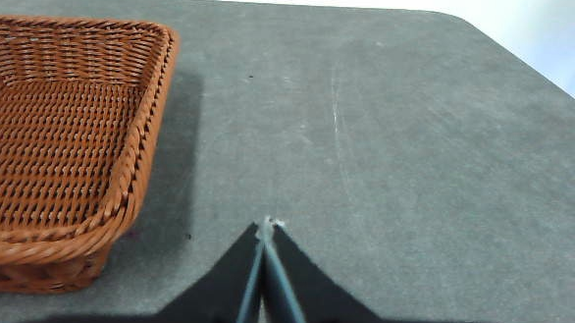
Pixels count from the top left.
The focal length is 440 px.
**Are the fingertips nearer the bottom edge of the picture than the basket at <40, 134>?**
yes

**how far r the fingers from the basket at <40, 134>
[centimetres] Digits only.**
28.1

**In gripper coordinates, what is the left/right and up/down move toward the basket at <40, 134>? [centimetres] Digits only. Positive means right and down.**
-17.8, 4.4

